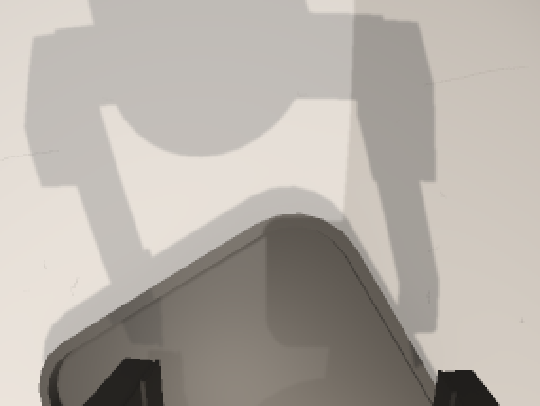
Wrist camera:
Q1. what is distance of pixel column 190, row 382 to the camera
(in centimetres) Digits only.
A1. 16.0

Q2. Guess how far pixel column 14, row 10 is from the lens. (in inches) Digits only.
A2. 6.7

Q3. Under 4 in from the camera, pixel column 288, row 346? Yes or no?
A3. No

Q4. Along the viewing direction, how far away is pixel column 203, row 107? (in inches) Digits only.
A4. 6.6

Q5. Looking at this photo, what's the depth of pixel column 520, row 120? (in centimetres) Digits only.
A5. 16.4

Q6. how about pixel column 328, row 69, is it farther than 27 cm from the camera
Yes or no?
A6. No

